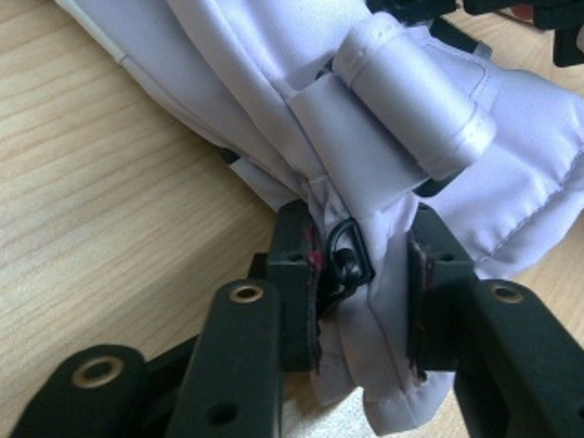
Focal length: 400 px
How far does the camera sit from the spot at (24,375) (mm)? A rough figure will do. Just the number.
88
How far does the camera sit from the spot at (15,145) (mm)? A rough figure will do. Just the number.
106
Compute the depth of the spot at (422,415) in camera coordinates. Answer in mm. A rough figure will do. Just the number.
89
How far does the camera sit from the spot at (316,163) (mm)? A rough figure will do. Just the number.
85
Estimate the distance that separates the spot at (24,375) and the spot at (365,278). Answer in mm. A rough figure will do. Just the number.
77
